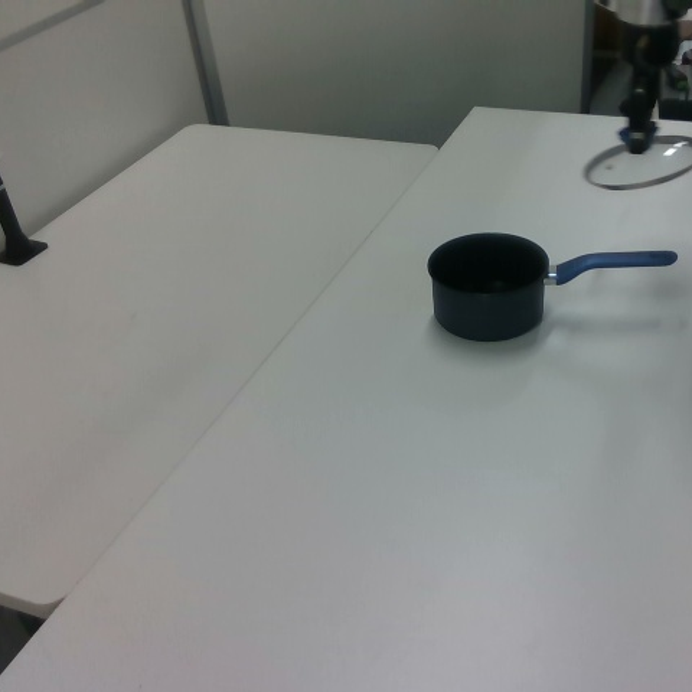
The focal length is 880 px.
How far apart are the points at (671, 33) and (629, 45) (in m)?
0.05
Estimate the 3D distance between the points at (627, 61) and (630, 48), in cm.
1.8
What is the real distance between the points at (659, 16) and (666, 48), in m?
0.05
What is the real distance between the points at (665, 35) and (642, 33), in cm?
2.9
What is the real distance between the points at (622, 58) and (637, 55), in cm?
2.9
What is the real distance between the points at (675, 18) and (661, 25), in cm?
2.0
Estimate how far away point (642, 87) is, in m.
1.15
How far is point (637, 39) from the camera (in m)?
1.13
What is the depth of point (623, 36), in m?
1.15
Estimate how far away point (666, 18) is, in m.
1.10
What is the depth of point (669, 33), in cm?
112.4
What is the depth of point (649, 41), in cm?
112.8
